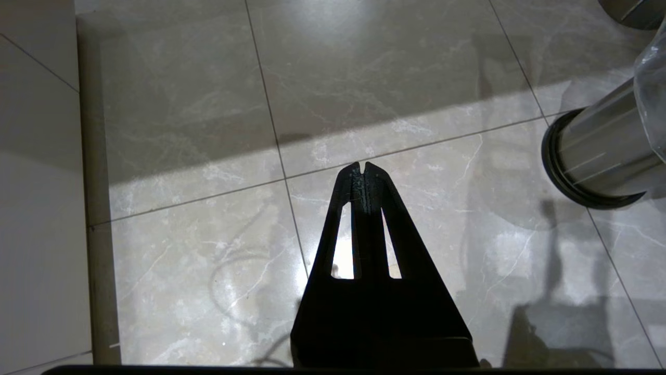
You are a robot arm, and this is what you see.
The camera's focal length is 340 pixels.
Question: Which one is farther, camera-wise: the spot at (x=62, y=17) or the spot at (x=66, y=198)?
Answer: the spot at (x=62, y=17)

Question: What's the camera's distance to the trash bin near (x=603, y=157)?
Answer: 0.614 metres

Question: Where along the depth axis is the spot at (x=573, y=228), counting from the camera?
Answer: 0.695 metres

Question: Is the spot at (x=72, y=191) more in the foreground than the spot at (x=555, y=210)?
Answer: yes

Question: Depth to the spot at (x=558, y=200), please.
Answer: 0.713 metres

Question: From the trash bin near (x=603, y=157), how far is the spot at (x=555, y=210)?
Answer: 0.140 metres

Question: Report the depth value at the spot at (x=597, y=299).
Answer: 0.656 metres

